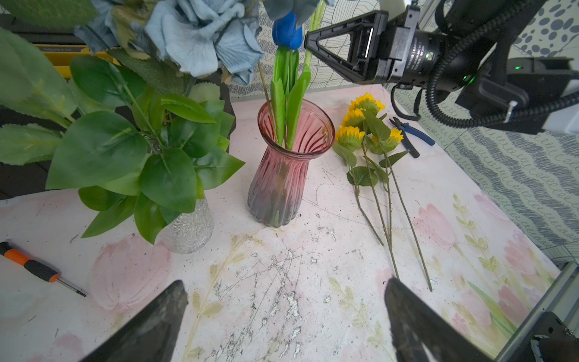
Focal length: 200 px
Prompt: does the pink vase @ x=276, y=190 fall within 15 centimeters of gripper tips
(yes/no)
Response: no

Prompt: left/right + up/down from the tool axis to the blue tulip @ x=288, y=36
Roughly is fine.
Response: right: 0 centimeters, up: 11 centimeters

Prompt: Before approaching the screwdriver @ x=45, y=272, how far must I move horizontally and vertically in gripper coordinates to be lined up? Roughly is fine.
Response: left: 34 centimeters, down: 15 centimeters

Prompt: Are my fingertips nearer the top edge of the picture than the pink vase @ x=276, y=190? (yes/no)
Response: no

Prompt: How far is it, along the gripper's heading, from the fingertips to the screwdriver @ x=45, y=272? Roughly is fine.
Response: 14 centimeters

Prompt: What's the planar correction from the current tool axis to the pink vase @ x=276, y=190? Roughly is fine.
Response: left: 1 centimeter, down: 7 centimeters

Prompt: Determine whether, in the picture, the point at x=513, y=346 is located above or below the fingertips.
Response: below

